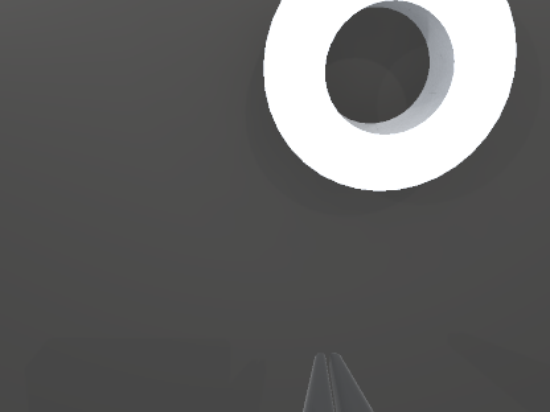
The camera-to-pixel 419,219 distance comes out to 14.8 cm.
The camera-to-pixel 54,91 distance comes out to 13.5 cm.
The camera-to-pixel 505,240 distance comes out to 15.1 cm.
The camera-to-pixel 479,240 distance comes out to 15.1 cm.
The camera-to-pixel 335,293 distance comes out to 15.6 cm.
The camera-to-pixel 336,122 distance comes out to 11.9 cm.
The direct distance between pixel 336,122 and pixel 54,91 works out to 8.1 cm.
